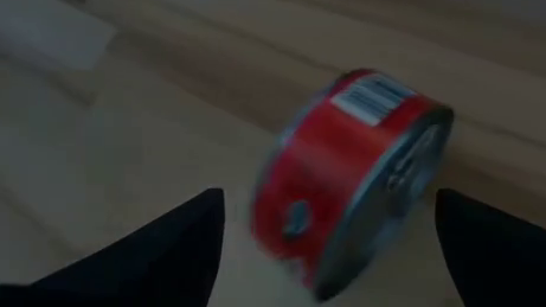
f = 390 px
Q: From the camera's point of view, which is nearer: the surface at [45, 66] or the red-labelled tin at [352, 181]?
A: Should be the red-labelled tin at [352, 181].
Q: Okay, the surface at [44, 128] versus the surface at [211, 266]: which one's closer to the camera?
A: The surface at [211, 266] is in front.
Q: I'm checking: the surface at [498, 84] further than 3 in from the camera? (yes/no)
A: Yes.
